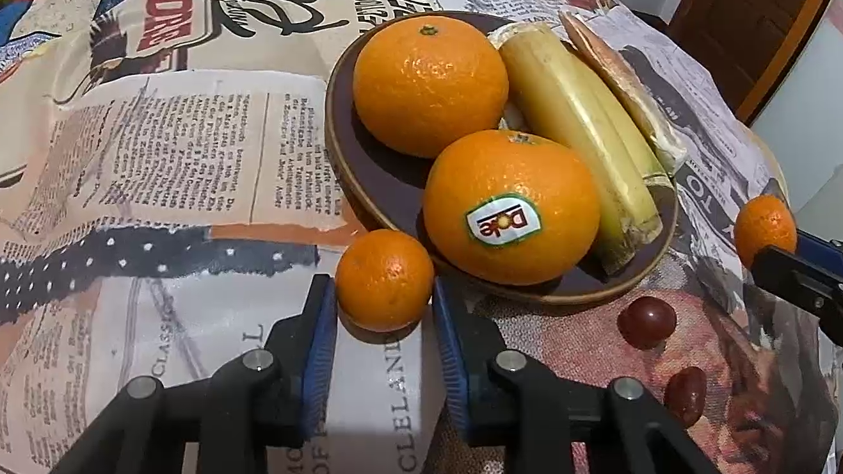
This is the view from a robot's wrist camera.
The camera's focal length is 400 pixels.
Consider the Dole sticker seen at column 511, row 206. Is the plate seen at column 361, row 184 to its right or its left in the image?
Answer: left
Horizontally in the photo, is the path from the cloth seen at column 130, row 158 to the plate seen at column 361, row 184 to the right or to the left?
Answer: right
